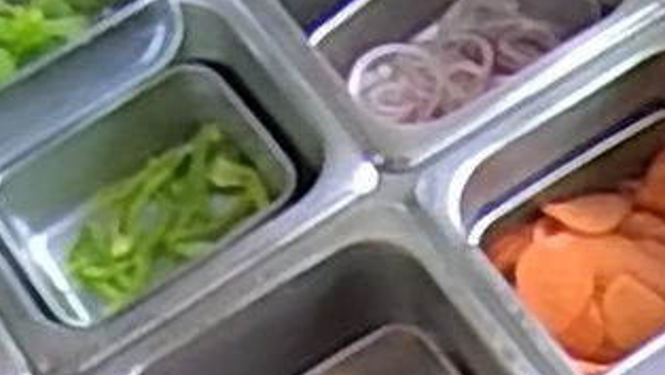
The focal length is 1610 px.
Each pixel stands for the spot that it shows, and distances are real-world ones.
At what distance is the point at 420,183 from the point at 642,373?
176mm

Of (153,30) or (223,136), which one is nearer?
(153,30)

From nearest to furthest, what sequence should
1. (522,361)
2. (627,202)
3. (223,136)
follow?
(522,361) → (627,202) → (223,136)

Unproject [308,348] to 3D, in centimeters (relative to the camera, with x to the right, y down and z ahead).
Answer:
(-1.1, 7.4, 74.9)

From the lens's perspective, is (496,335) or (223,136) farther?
(223,136)

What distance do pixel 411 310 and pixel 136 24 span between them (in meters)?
0.19

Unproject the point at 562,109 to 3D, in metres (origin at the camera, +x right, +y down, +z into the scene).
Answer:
(0.109, -0.037, 0.761)

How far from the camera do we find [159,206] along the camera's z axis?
851 mm

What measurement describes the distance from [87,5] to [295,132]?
4.63 inches

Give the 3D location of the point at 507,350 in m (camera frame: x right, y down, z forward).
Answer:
(0.075, 0.070, 0.685)

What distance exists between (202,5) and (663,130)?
0.24 metres

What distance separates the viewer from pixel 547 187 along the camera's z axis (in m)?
0.78

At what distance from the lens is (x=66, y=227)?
84.9 cm

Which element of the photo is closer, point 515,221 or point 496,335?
point 496,335

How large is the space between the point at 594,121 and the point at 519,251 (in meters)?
0.07

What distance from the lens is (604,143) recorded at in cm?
78.9

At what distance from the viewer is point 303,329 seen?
0.74m

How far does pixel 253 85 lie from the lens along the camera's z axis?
819 mm

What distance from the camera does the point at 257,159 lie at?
854 mm

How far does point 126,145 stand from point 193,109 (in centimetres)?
4.2

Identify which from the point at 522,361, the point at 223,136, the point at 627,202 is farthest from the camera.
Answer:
the point at 223,136

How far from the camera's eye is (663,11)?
77.6 cm

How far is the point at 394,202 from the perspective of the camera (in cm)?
73.3
